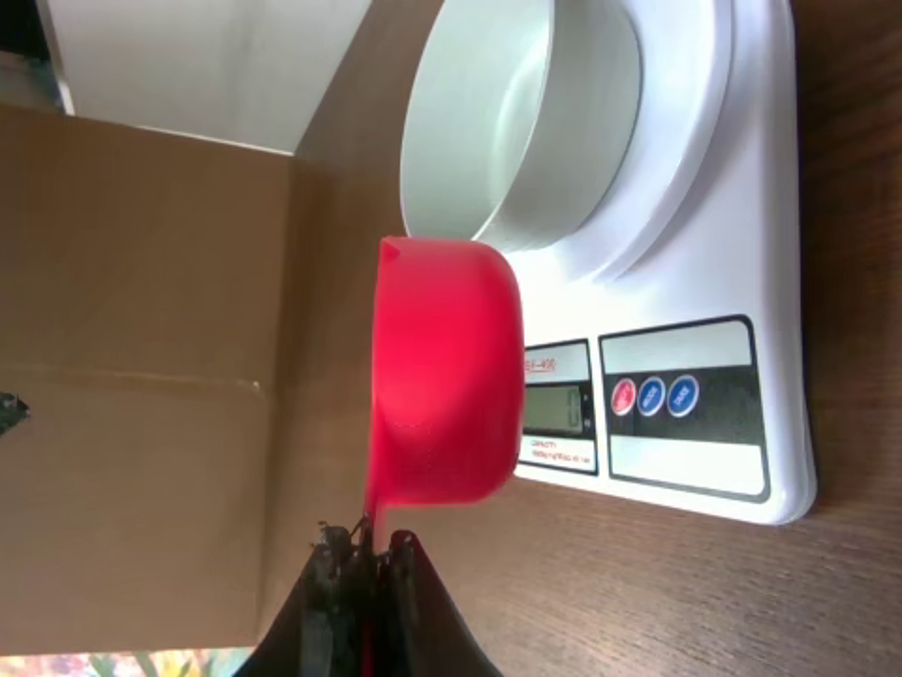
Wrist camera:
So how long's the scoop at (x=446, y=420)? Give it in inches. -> 2.0 inches.
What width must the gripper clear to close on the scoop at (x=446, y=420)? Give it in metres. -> 0.027 metres.
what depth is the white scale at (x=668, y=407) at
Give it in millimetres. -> 210 millimetres.
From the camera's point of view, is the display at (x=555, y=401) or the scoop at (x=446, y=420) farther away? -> The display.
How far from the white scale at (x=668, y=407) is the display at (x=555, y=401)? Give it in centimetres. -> 6.3 centimetres.
